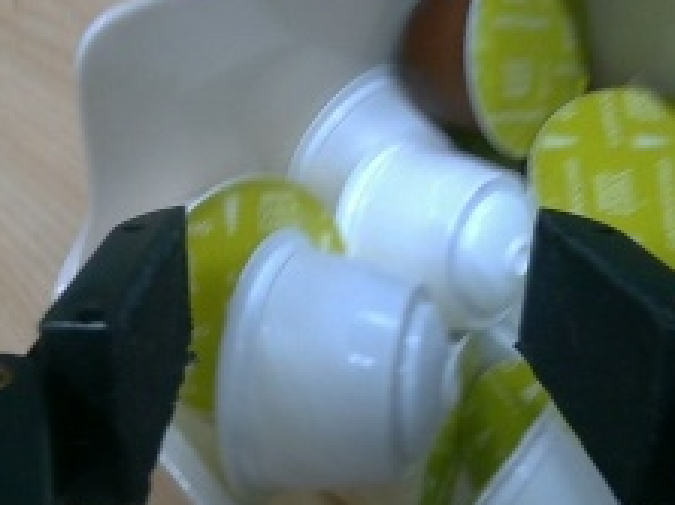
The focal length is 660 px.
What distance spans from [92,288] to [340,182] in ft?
0.320

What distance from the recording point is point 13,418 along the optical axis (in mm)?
59

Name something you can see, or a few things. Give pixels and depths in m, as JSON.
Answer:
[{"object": "white capsule", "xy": [334, 361], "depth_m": 0.119}]

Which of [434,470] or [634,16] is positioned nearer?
[434,470]

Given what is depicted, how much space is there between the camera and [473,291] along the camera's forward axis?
15.0 centimetres

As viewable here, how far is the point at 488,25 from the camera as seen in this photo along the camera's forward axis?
0.492 ft

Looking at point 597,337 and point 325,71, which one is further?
point 325,71

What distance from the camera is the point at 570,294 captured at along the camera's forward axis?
9.0 centimetres

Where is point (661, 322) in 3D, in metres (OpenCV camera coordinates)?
(0.034, 0.007, 0.073)

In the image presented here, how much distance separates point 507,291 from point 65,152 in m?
0.164

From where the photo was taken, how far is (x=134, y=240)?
0.283 feet

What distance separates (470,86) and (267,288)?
6.8 centimetres

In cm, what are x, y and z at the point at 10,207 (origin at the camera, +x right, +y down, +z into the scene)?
(-11.0, -1.5, 21.4)

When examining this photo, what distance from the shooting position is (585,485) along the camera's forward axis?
0.407ft

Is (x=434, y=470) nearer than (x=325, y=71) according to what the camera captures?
Yes

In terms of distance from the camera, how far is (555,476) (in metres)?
0.124

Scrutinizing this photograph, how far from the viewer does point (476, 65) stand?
5.89 inches

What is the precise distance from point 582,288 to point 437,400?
45 mm
